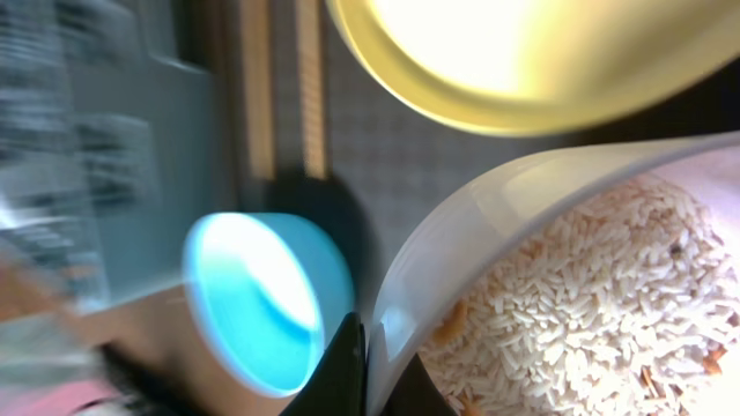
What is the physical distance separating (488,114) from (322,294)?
0.13 m

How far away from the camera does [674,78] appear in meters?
0.12

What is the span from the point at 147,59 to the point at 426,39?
0.621 feet

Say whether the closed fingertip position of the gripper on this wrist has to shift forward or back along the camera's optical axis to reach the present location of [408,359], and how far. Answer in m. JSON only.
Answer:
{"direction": "back", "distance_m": 0.029}

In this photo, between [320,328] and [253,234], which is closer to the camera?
[320,328]

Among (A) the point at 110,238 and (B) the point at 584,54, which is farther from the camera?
(A) the point at 110,238

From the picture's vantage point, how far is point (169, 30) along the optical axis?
0.845ft

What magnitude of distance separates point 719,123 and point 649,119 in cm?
2.0

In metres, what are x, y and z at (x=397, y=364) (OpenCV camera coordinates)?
(0.005, 0.027, 0.065)

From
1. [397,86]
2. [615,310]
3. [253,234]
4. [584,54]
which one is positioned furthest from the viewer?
[253,234]

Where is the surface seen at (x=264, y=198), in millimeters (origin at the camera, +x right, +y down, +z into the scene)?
(-76, -6, 278)

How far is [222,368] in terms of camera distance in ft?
1.23

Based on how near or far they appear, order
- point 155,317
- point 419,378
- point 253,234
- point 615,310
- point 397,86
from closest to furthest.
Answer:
point 419,378 → point 615,310 → point 397,86 → point 253,234 → point 155,317

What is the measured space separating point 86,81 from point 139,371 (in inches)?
17.02

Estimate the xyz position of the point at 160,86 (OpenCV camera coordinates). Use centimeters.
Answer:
(-14.3, -8.3, 25.8)

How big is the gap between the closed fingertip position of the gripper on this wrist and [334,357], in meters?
0.03

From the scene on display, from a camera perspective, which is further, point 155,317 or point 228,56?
point 155,317

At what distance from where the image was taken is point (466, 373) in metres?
0.12

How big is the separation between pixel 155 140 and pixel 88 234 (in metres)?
0.07

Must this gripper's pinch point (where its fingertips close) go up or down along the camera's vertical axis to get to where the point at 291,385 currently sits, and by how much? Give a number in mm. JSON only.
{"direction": "down", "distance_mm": 77}

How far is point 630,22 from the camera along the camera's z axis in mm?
136

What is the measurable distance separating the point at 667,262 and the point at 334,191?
0.559ft

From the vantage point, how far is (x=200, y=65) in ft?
0.91

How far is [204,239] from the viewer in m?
0.26

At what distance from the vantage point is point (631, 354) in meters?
0.11

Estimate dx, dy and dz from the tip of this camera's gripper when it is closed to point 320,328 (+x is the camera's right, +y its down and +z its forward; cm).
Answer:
(-2.5, 3.3, 11.2)

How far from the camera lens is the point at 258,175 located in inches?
10.87
